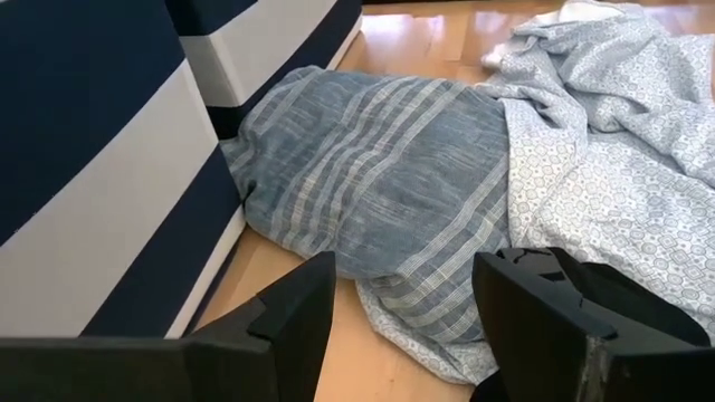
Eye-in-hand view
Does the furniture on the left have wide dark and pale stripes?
Yes, it does.

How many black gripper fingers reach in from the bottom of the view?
There are two black gripper fingers.

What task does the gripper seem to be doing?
Picking up fabric items from the floor

Is the camera more than 20 cm away from the spot at pixel (x=380, y=168)? (yes/no)
Yes

